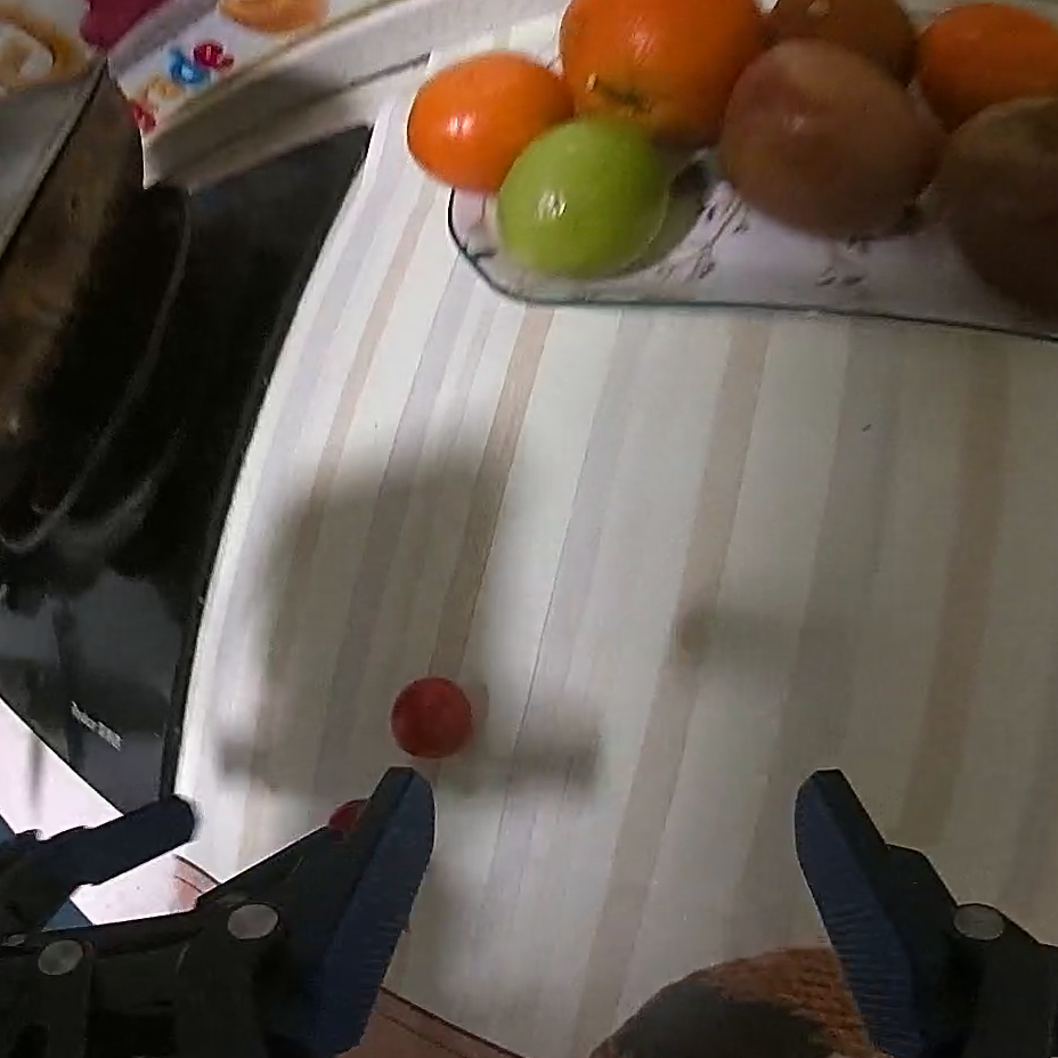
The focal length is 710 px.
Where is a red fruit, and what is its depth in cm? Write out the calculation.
Pixel: (430, 718)
Edges: (431, 677), (431, 757)
Size in pixels = 757 − 677 = 80 px
Real size ≈ 2.6 cm
Depth = focal length × real size ÷ size in pixels = 710 × 2.6 ÷ 80 = 23.1 cm
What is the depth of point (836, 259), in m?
0.204
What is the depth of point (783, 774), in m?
0.193
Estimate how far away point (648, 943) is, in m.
0.198
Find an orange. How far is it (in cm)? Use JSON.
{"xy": [480, 111], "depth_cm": 20.3}
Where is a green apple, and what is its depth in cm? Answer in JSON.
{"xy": [582, 203], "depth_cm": 19.3}
